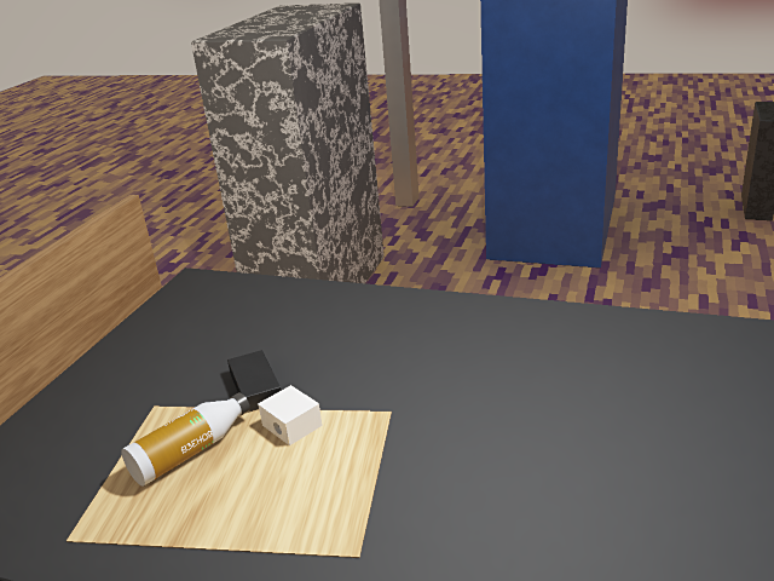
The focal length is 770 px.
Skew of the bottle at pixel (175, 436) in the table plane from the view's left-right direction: 45°
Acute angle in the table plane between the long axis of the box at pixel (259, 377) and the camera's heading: 19°
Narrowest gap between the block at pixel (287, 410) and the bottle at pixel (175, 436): 0.018 m
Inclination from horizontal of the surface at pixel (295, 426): 89°
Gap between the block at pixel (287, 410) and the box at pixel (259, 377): 0.022 m
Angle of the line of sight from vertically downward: 61°
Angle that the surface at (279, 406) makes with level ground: 0°
